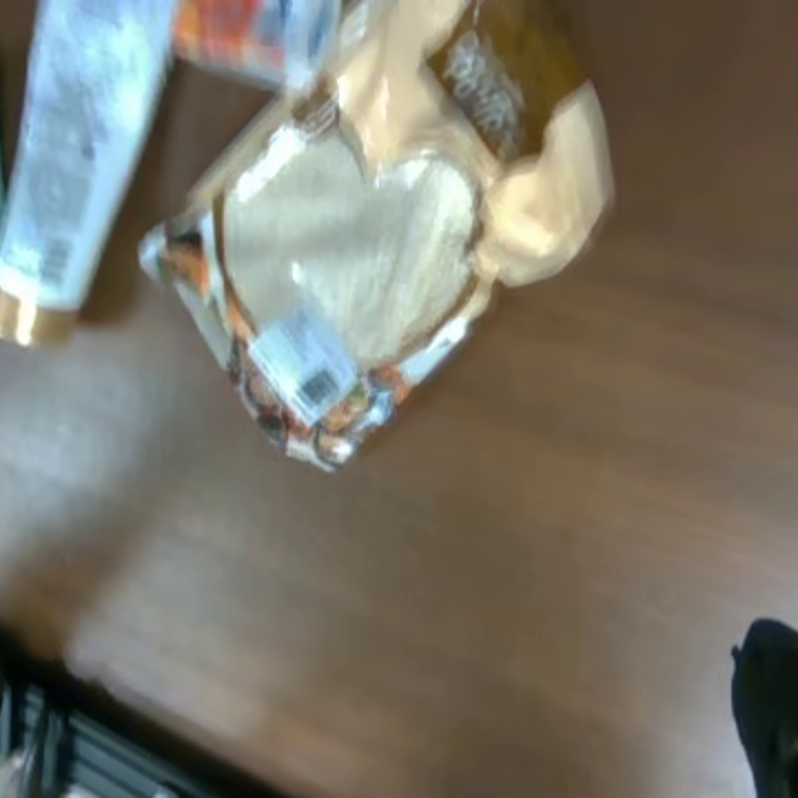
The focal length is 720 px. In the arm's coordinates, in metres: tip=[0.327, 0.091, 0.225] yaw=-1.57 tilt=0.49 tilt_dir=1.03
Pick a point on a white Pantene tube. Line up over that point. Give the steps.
White Pantene tube: at (100, 56)
Going straight down, the gripper lands at: (591, 388)
Gap right in the picture: about -0.233 m
Gap up in the picture: about 0.150 m
Picture right, in the arm's axes = (cos(yaw), sin(yaw)) = (cos(-1.57), sin(-1.57)) = (0.001, -1.000)
Picture up, in the arm's axes = (-sin(yaw), cos(yaw)) = (1.000, 0.001)
Move = gap right * picture right + gap up * picture up = -0.233 * (0.001, -1.000) + 0.150 * (1.000, 0.001) = (0.150, 0.233) m
Target = tip + move = (0.327, 0.091) + (0.150, 0.233) = (0.477, 0.324) m
Length of the move = sqrt(0.150^2 + 0.233^2) = 0.277 m
Lined up to begin with (within 0.02 m)? 0.277 >= 0.02, so no
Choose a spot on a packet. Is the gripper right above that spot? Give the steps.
Packet: at (411, 189)
Going straight down, the gripper lands at: (591, 388)
Gap right in the picture: about -0.080 m
Gap up in the picture: about 0.084 m
Picture right, in the arm's axes = (cos(yaw), sin(yaw)) = (cos(-1.57), sin(-1.57)) = (0.001, -1.000)
Picture up, in the arm's axes = (-sin(yaw), cos(yaw)) = (1.000, 0.001)
Move = gap right * picture right + gap up * picture up = -0.080 * (0.001, -1.000) + 0.084 * (1.000, 0.001) = (0.084, 0.080) m
Target = tip + move = (0.327, 0.091) + (0.084, 0.080) = (0.411, 0.171) m
Length of the move = sqrt(0.084^2 + 0.080^2) = 0.116 m
Lined up (within 0.02 m)? 0.116 >= 0.02, so no
